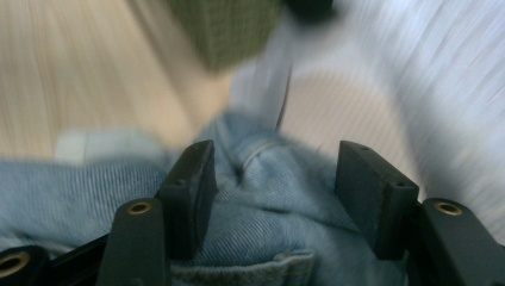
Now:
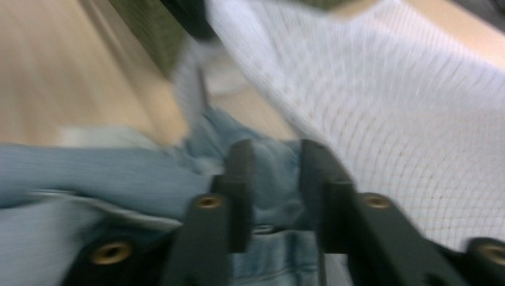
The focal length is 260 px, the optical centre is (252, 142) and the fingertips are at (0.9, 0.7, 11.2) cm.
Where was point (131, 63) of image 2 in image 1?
[172, 56]
